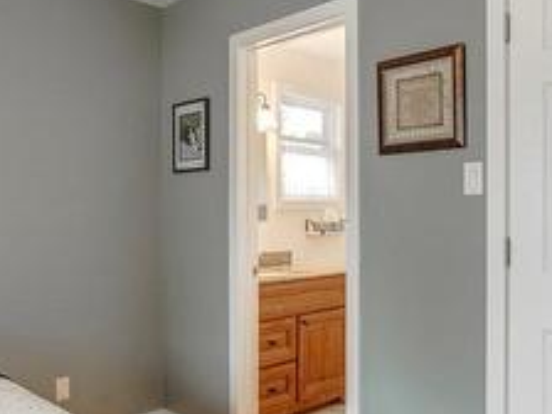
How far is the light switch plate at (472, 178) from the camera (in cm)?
197.9
